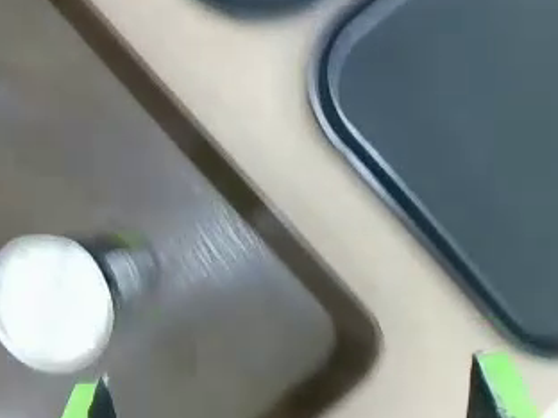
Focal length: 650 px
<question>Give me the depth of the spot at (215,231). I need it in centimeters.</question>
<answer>36.2</answer>
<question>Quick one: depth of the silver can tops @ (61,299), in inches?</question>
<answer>9.6</answer>
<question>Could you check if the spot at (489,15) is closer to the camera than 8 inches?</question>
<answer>nope</answer>
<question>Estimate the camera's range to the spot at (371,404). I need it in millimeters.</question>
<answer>369</answer>
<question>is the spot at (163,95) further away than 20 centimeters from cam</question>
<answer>yep</answer>
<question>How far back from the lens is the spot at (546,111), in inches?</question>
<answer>14.5</answer>
